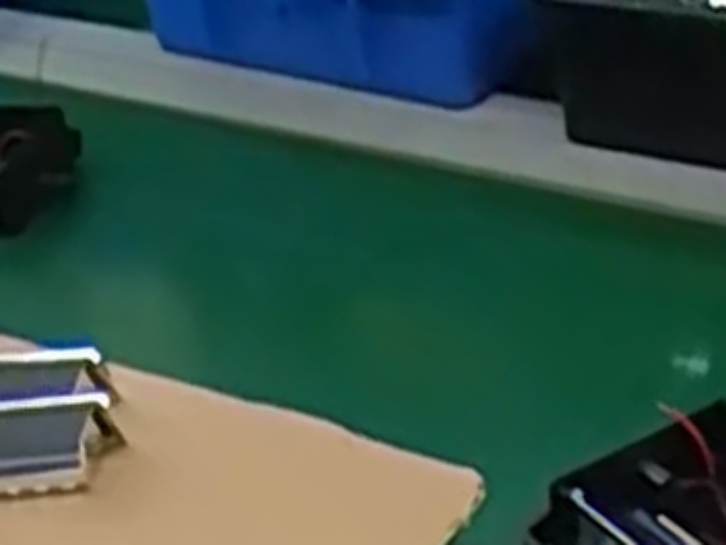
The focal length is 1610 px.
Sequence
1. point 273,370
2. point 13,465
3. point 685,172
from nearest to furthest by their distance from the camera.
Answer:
point 13,465, point 685,172, point 273,370

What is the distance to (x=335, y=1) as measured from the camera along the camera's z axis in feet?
2.977

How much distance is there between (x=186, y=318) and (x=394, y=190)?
15.8 centimetres

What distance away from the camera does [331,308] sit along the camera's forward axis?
3.571 feet

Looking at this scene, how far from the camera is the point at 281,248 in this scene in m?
1.041

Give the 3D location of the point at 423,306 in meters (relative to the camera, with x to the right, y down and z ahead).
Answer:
(0.042, 0.023, 1.106)

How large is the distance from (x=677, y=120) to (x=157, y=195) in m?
0.318

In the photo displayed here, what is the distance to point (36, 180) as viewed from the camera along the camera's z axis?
90.2 centimetres

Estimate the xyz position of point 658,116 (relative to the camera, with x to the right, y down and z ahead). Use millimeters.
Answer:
(152, -80, 831)

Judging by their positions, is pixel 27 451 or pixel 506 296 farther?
pixel 506 296

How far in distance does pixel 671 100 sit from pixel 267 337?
36.2 centimetres

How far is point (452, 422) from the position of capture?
3.801ft

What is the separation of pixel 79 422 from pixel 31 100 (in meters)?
0.364

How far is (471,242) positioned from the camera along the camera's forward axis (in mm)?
1082

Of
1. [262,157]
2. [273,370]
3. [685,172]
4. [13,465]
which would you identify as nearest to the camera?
[13,465]

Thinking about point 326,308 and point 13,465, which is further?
point 326,308

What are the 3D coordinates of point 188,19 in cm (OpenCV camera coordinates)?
(-10.9, -15.8, 100.9)

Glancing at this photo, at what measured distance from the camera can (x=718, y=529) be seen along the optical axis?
0.579m

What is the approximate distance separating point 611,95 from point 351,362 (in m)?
0.347

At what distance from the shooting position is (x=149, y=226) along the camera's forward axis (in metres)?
0.978

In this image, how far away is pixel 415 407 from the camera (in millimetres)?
1146

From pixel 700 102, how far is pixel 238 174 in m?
0.301

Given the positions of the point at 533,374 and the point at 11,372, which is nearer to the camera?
the point at 11,372
